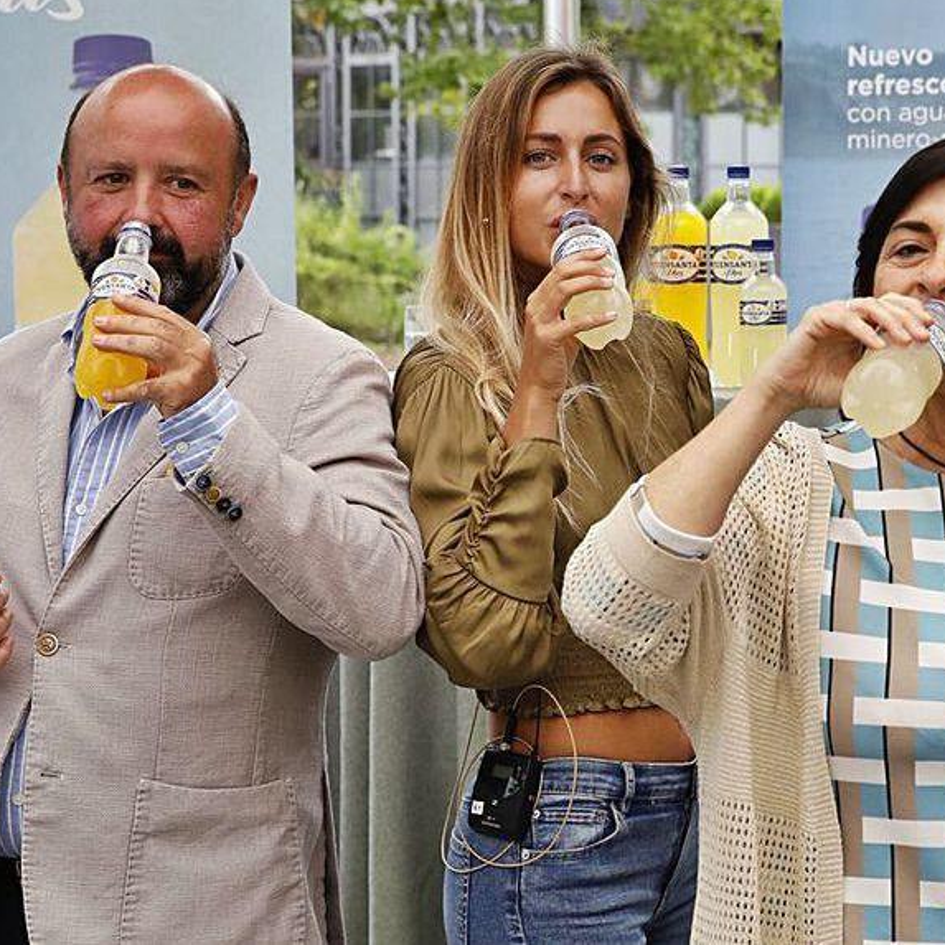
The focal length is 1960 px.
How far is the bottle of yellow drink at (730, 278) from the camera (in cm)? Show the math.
Edge pixels: (736, 166), (736, 389)
Actual size ≈ 37.8 cm
Size in the image = 389 - 166 = 223 px
Distance = focal length · actual size / size in the image = 1960 · 37.8 / 223 = 332.2 cm
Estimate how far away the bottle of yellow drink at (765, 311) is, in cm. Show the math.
Edge pixels: (763, 238), (746, 384)
Actual size ≈ 24.3 cm
Size in the image = √((763 - 746)² + (384 - 238)²) = 147 px
Distance = focal length · actual size / size in the image = 1960 · 24.3 / 147 = 324.0 cm
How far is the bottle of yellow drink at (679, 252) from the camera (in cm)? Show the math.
Edge pixels: (672, 166), (706, 361)
Actual size ≈ 33.9 cm
Size in the image = √((706 - 672)² + (361 - 166)²) = 198 px
Distance = focal length · actual size / size in the image = 1960 · 33.9 / 198 = 335.6 cm
